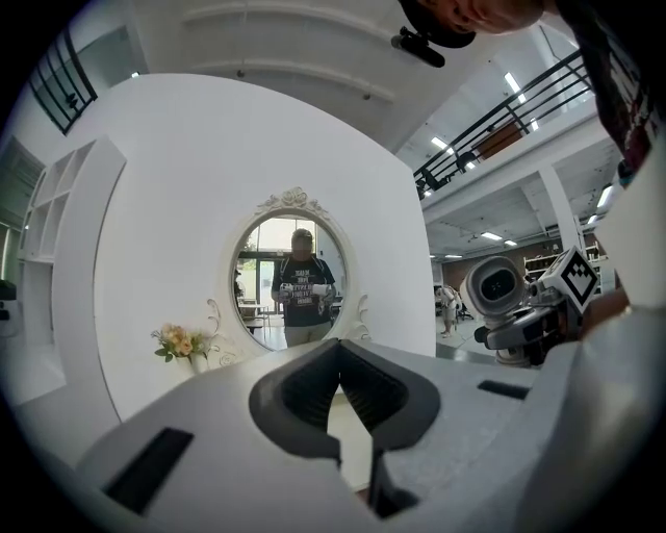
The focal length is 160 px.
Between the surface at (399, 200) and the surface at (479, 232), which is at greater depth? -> The surface at (479, 232).
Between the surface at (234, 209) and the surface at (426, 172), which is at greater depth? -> The surface at (426, 172).
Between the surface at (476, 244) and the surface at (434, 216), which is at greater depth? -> The surface at (476, 244).
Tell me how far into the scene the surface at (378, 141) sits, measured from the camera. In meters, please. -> 4.15 m.
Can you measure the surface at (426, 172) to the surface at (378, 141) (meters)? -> 2.21 m.
